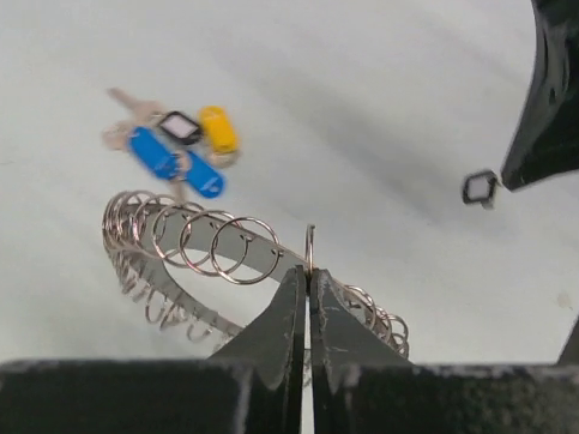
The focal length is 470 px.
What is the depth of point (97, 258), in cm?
32.3
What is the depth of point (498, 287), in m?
0.363
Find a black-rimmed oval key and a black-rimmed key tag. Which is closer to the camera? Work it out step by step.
Black-rimmed oval key: pixel (481, 185), depth ~ 30.6 cm
Black-rimmed key tag: pixel (180, 127), depth ~ 36.6 cm
Comparison: 30.6 < 36.6
Answer: black-rimmed oval key
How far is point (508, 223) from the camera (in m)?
0.390
